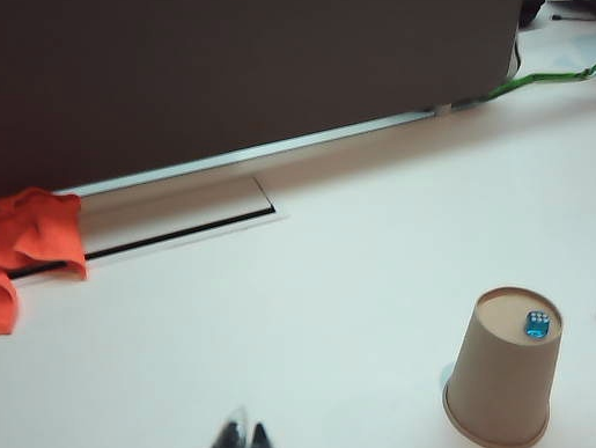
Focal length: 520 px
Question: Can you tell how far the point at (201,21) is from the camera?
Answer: about 22.9 in

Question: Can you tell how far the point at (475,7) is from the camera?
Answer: about 27.6 in

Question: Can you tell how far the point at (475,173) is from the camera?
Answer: about 26.0 in

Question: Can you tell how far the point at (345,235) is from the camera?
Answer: about 22.3 in

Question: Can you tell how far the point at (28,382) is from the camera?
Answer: about 16.8 in

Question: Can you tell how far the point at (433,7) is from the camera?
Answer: about 26.7 in

